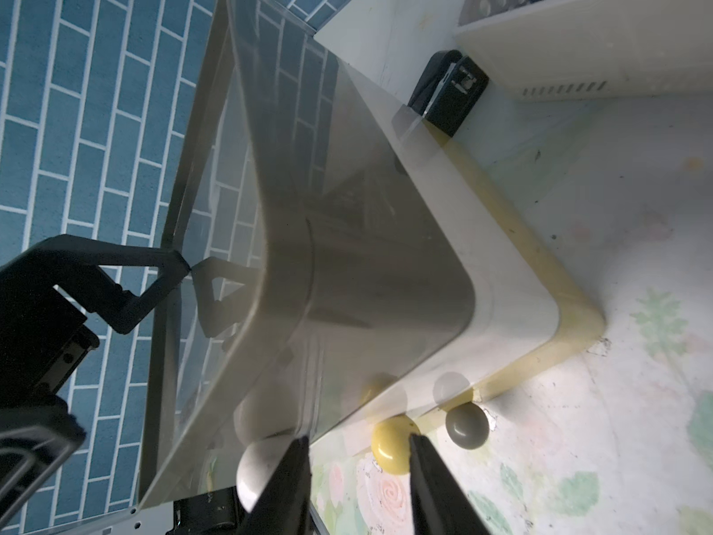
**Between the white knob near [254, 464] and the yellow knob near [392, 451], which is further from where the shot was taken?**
The yellow knob

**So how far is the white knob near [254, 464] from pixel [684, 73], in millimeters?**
~270 millimeters

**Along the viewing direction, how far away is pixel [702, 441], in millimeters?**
~151 millimeters

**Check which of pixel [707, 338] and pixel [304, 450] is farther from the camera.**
Pixel [707, 338]

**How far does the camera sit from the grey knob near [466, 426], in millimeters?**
~200 millimeters

